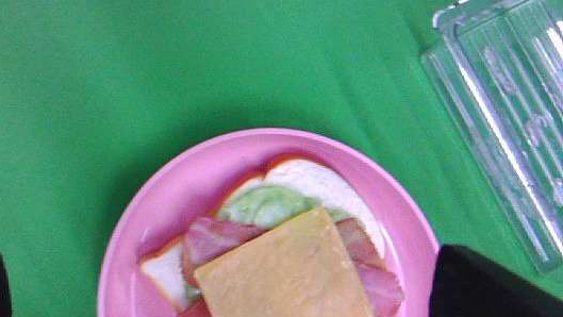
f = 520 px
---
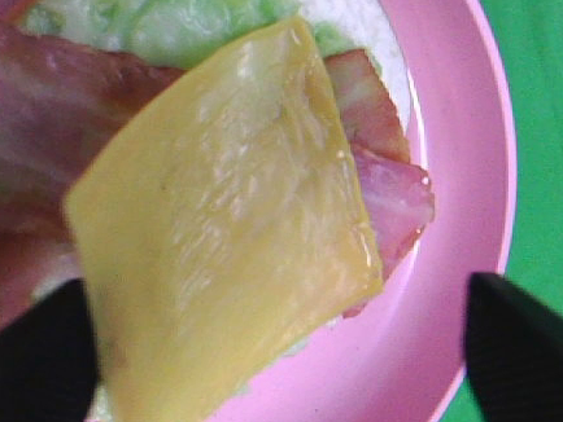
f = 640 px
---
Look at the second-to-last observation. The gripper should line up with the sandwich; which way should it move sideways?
right
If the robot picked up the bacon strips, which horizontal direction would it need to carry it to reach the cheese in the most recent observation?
right
